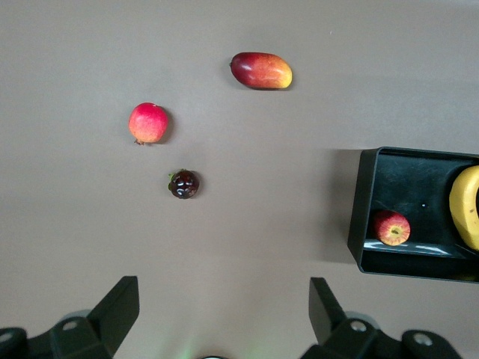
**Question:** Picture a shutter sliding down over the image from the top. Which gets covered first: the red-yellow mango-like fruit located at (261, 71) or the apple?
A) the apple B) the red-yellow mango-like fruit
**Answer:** B

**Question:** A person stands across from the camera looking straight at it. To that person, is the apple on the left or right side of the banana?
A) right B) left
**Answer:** A

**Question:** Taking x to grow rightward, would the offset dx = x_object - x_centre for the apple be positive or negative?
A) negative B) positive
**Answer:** B

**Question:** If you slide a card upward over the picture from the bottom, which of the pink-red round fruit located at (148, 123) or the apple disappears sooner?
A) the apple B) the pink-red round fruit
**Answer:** A

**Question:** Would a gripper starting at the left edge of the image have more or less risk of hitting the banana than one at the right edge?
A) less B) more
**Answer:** A

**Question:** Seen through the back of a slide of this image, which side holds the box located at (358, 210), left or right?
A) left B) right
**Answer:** A

